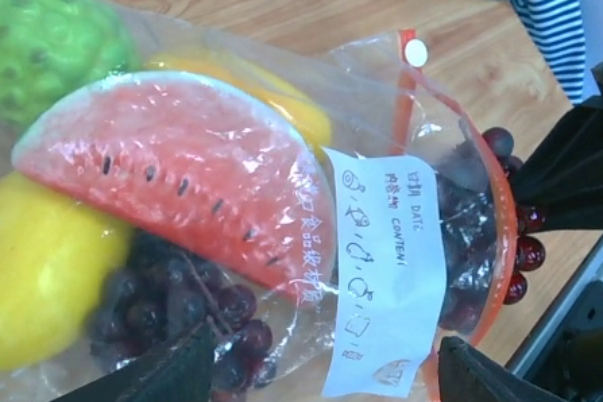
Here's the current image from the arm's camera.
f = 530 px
**Question:** Were the green leafy ball moved across to the gripper's other side, would it appear left of the gripper in the image?
**Answer:** no

**Question:** Sliding a ruler held flat across the picture from its bottom edge upward, which of the green leafy ball or the yellow fruit near <19, 294> does the ruler reach first?
**Answer:** the yellow fruit

